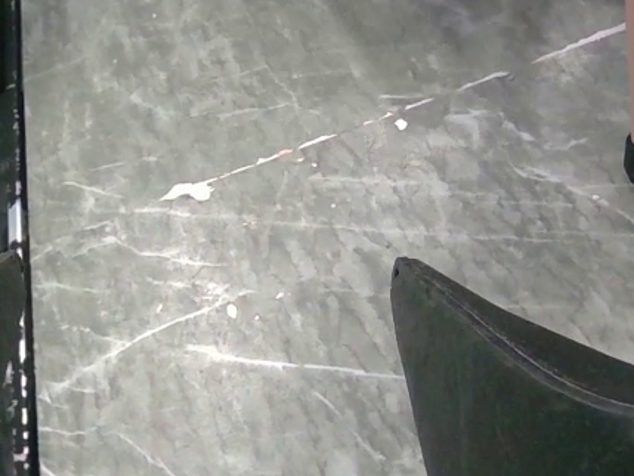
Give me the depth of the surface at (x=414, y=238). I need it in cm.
34.9 cm.
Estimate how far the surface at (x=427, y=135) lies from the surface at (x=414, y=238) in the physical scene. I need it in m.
0.061 m.
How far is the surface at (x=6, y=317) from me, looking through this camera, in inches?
5.2 in.
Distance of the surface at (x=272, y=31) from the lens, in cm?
41.8 cm.
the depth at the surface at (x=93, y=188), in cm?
41.5 cm.
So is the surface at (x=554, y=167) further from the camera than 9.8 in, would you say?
Yes.
